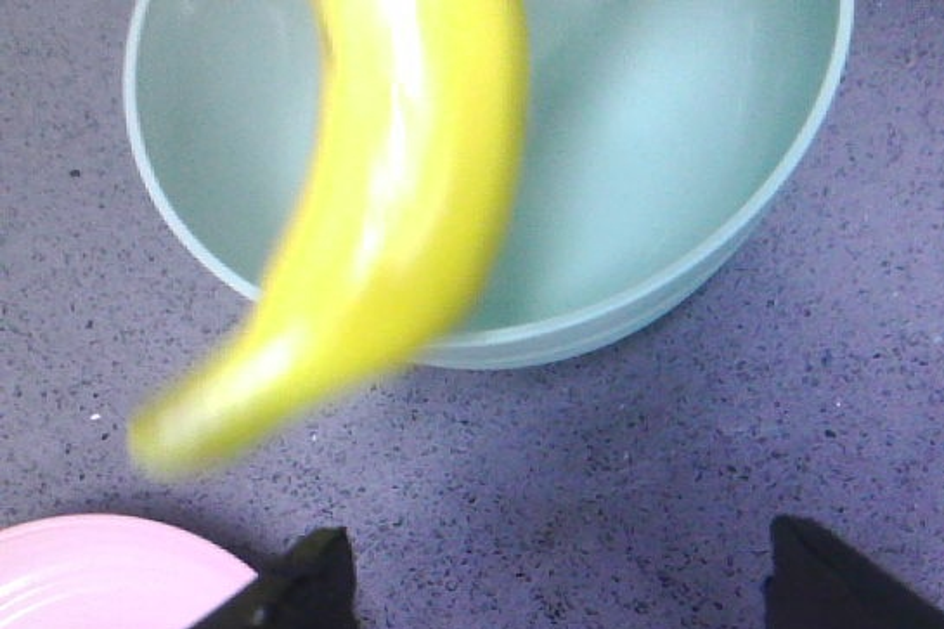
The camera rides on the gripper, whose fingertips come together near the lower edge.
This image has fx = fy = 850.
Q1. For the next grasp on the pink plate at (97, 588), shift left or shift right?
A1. Left.

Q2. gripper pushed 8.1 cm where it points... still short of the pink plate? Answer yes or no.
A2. Yes.

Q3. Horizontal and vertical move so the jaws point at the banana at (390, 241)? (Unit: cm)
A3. 3 cm left and 4 cm up.

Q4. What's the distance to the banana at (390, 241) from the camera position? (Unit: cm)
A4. About 15 cm.

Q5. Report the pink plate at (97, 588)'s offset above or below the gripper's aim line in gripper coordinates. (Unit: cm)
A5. 9 cm down.

